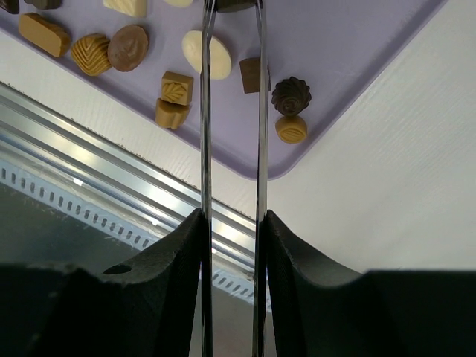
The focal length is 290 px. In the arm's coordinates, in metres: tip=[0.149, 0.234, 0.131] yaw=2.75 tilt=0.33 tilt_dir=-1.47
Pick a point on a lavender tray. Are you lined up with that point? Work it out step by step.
Lavender tray: pixel (332, 44)
Going straight down, the gripper lands at: (258, 124)
Gap right in the image ≈ 0.050 m
Gap up in the image ≈ 0.065 m
Image right, in the arm's axes = (cos(yaw), sin(yaw)) = (cos(2.75), sin(2.75)) = (-0.924, 0.382)
Image up, in the arm's axes = (-sin(yaw), cos(yaw)) = (-0.382, -0.924)
Move = gap right · image right + gap up · image up = 0.050 · (-0.924, 0.382) + 0.065 · (-0.382, -0.924) = (-0.071, -0.041) m
Goal = tip + move = (0.149, 0.234) + (-0.071, -0.041) = (0.078, 0.193) m
Length of the move = √((-0.071)² + (-0.041)²) = 0.082 m
Lined up (within 0.02 m)? 0.082 ≥ 0.02, so no
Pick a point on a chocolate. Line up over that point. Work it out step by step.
Chocolate: pixel (291, 94)
Going straight down, the gripper lands at: (258, 124)
Gap right in the image ≈ 0.025 m
Gap up in the image ≈ 0.031 m
Image right, in the arm's axes = (cos(yaw), sin(yaw)) = (cos(2.75), sin(2.75)) = (-0.924, 0.382)
Image up, in the arm's axes = (-sin(yaw), cos(yaw)) = (-0.382, -0.924)
Move = gap right · image right + gap up · image up = 0.025 · (-0.924, 0.382) + 0.031 · (-0.382, -0.924) = (-0.035, -0.019) m
Goal = tip + move = (0.149, 0.234) + (-0.035, -0.019) = (0.114, 0.215) m
Length of the move = √((-0.035)² + (-0.019)²) = 0.040 m
Lined up before the move (within 0.02 m)? 0.040 ≥ 0.02, so no
